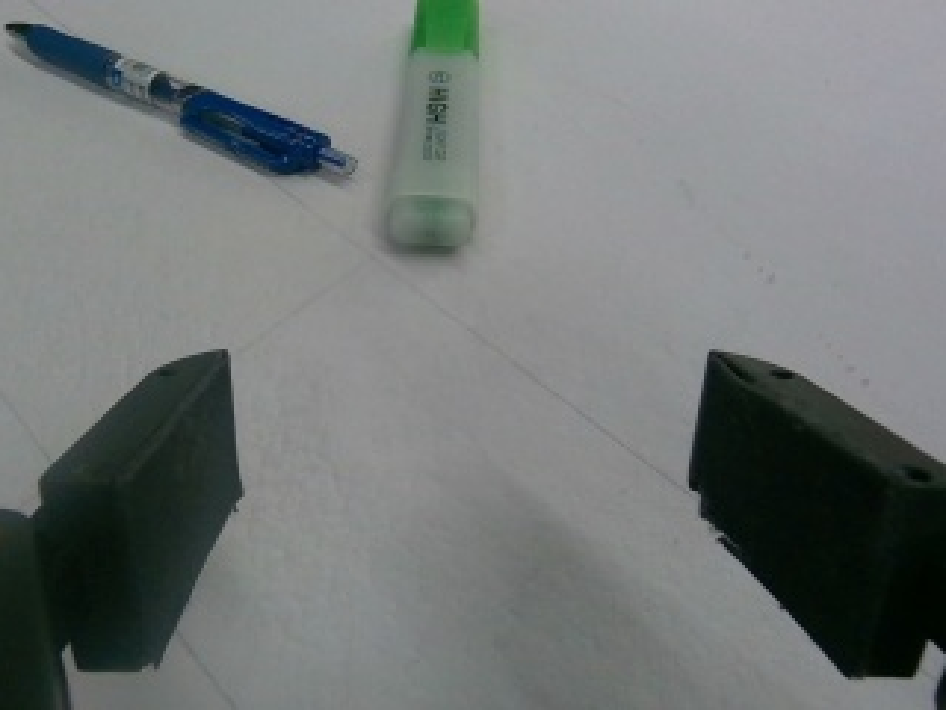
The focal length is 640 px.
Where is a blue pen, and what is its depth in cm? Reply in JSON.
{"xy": [270, 140], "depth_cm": 19.3}
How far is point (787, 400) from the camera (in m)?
0.079
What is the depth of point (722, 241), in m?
0.181
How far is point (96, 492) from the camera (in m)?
0.065
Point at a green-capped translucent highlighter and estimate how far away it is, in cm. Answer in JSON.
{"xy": [433, 208], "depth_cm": 16.8}
